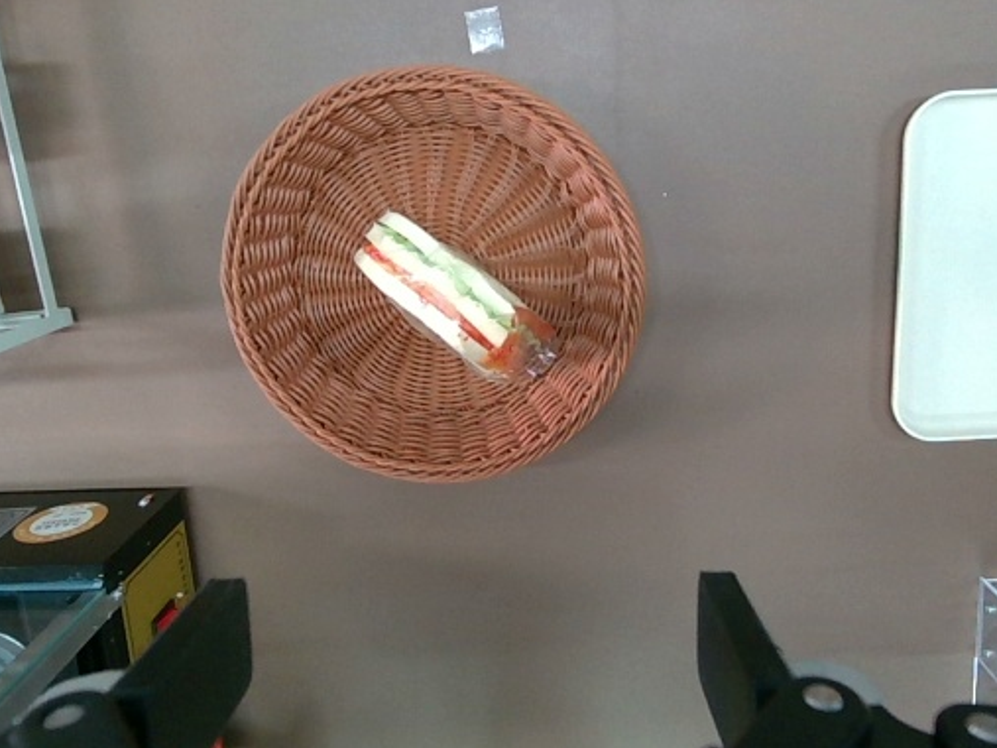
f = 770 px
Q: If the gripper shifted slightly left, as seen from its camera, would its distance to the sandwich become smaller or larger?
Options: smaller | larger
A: smaller
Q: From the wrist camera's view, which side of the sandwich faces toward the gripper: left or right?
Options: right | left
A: right
